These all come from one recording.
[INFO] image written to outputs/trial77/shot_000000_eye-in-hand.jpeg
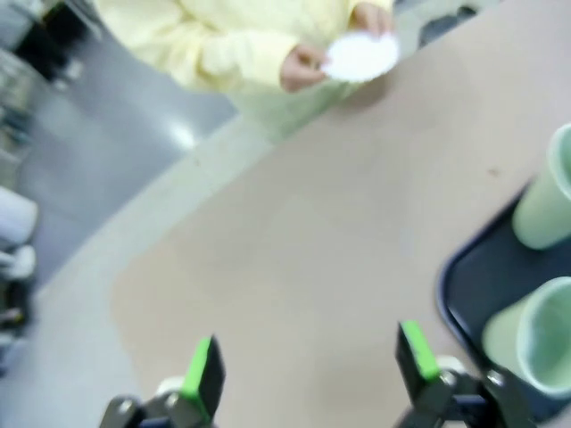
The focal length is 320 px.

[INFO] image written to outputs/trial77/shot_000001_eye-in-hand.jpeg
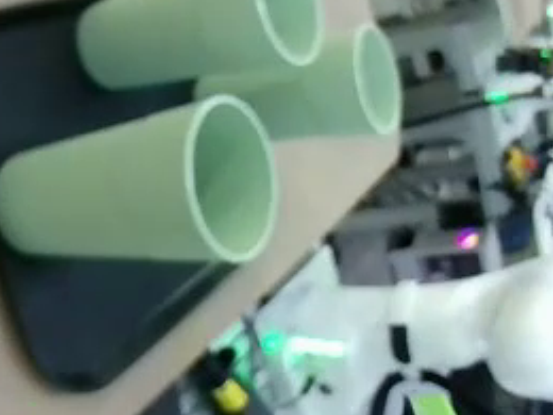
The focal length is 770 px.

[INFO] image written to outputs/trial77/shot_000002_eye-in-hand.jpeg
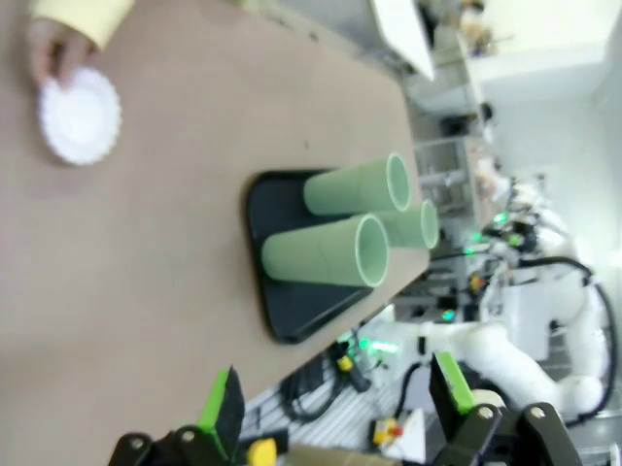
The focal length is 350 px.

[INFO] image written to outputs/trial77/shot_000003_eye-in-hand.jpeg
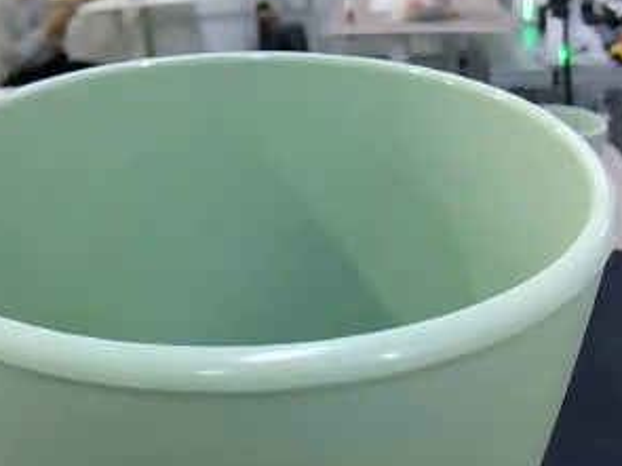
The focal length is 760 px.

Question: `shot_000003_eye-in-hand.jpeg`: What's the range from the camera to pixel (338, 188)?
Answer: ~127 millimeters

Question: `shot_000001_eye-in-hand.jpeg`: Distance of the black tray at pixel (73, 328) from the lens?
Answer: ~510 millimeters

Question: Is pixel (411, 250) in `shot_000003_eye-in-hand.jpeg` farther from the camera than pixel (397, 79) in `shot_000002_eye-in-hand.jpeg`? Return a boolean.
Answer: False

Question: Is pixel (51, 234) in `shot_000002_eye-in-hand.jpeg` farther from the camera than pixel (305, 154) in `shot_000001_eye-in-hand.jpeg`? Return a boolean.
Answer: False

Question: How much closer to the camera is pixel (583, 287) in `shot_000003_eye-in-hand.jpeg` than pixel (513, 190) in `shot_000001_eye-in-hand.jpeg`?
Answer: 2323 millimeters

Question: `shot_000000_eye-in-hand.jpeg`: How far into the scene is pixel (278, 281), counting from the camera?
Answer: ~423 millimeters

